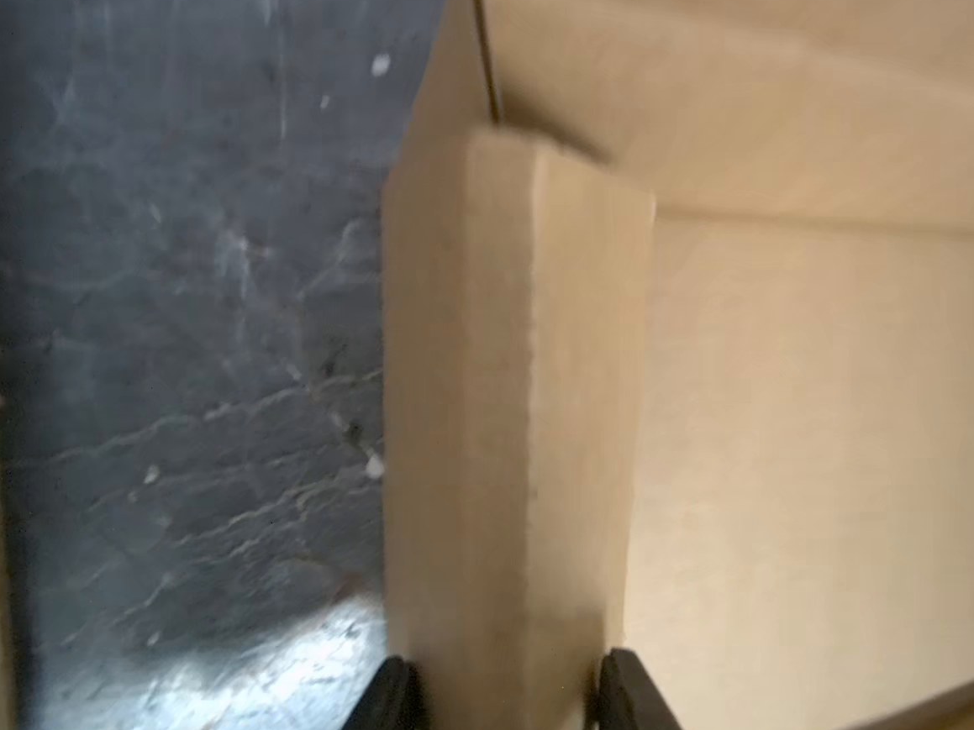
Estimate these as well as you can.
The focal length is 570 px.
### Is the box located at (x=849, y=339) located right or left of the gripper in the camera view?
right

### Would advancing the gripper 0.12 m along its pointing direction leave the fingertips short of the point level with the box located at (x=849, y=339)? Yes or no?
no

